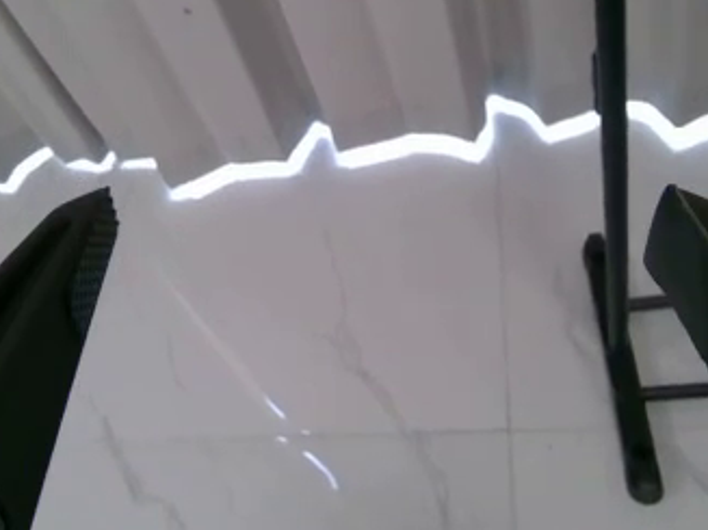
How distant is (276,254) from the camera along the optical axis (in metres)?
1.20

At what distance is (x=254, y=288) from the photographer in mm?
1169

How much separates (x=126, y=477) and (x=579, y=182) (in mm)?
828

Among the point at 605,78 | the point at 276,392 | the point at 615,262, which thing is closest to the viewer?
the point at 605,78

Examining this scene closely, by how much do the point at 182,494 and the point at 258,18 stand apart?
0.73 m

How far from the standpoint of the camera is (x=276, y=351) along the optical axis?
1.10m

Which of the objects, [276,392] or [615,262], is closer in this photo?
[615,262]

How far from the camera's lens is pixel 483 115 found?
1212 millimetres

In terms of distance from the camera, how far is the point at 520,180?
3.793ft

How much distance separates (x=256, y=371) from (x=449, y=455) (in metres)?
0.32

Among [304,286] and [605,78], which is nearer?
[605,78]

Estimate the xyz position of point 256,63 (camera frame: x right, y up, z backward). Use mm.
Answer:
(-161, 336, -1150)

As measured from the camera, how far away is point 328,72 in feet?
3.79

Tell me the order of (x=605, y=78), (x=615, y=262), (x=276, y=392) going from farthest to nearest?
1. (x=276, y=392)
2. (x=615, y=262)
3. (x=605, y=78)

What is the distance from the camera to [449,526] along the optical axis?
89.4 centimetres

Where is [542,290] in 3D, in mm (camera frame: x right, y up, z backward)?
(275, -37, -1043)

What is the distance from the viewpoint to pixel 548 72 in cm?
112.8

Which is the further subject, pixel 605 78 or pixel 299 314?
pixel 299 314

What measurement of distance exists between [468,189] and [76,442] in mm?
741

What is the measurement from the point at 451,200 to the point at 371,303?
0.23 meters

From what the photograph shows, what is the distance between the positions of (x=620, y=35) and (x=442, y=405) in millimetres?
567

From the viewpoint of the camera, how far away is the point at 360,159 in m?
1.26

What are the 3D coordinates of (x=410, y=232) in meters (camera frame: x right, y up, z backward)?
(0.092, 0.054, -1.155)
